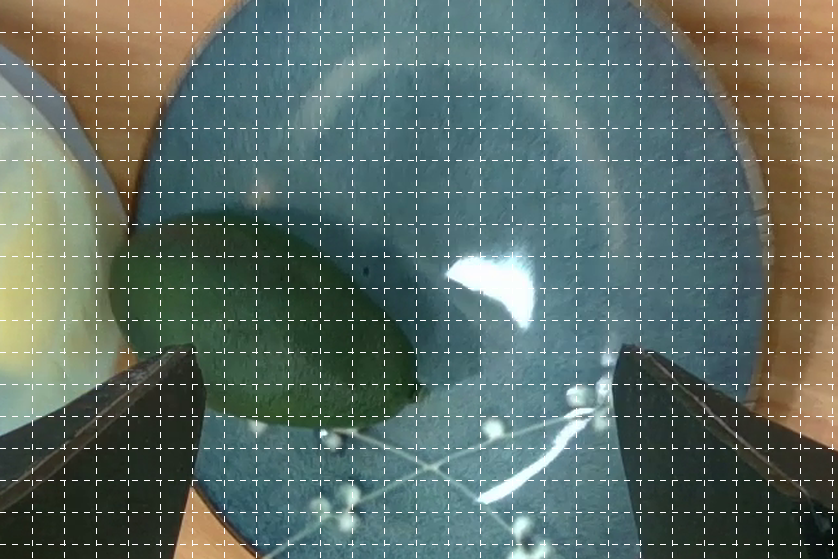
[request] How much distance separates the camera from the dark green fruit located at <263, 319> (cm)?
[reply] Roughly 23.6 cm from the viewpoint.
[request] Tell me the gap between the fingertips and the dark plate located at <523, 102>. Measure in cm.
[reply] approx 12.3 cm
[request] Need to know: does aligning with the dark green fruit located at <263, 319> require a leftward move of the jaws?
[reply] Yep
